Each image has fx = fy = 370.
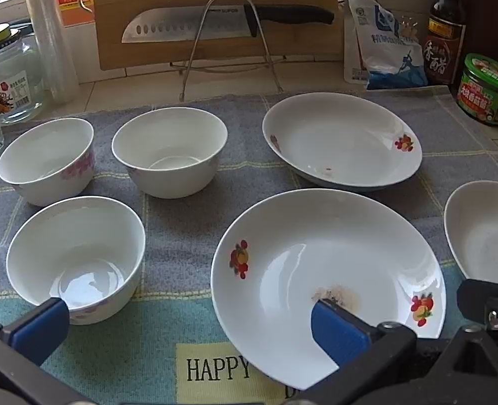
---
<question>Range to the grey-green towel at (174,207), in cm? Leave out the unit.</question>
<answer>36</answer>
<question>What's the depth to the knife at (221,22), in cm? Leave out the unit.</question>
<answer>48</answer>
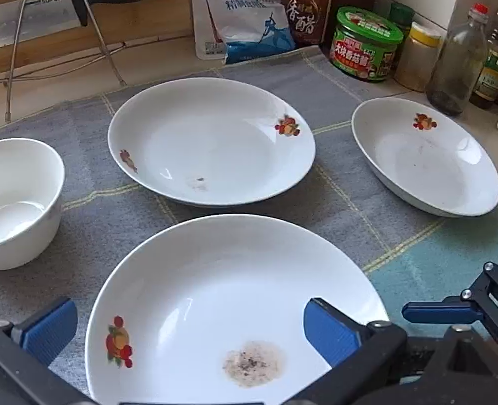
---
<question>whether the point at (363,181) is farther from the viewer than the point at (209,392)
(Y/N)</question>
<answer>Y</answer>
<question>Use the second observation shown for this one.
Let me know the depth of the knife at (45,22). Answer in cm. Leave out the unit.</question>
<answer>33</answer>
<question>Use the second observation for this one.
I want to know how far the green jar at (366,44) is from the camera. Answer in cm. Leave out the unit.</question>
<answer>47</answer>
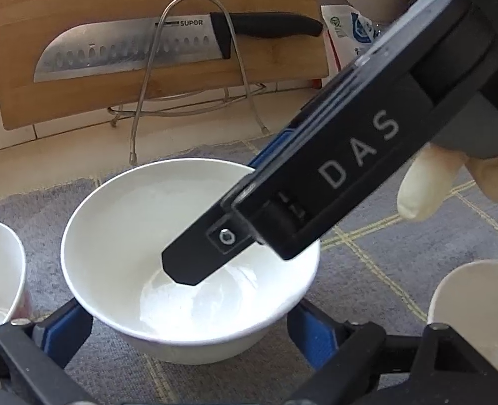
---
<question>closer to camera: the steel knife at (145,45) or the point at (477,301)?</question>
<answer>point at (477,301)</answer>
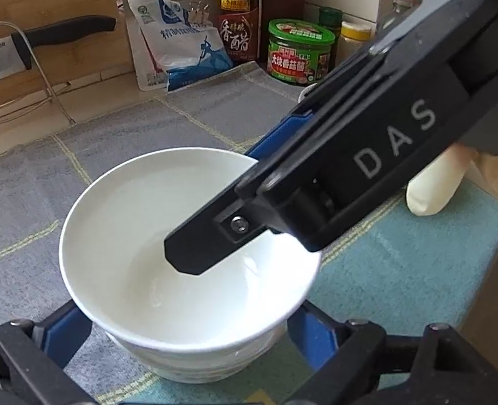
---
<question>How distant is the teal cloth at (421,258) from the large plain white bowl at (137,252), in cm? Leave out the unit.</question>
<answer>23</answer>
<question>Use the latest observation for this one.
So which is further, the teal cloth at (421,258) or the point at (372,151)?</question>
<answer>teal cloth at (421,258)</answer>
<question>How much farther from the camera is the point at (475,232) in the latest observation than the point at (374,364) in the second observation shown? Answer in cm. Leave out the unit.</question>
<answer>24</answer>
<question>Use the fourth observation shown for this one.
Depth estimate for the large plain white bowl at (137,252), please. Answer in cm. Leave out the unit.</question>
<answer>17</answer>
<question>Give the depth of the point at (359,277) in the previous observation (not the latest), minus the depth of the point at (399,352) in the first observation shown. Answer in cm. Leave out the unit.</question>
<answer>15</answer>
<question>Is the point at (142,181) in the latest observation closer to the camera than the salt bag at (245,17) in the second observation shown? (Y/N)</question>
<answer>Y</answer>
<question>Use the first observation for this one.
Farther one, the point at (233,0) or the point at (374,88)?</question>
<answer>point at (374,88)</answer>
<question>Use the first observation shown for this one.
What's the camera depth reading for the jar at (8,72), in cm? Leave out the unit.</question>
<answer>43</answer>
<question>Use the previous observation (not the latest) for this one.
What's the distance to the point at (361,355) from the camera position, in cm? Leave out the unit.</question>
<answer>8</answer>
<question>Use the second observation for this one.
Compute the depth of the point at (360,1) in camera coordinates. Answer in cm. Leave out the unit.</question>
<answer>53</answer>
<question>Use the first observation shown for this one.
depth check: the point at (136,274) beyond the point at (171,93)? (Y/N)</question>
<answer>N</answer>
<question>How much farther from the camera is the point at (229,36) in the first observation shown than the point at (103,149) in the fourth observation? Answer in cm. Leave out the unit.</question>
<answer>11</answer>
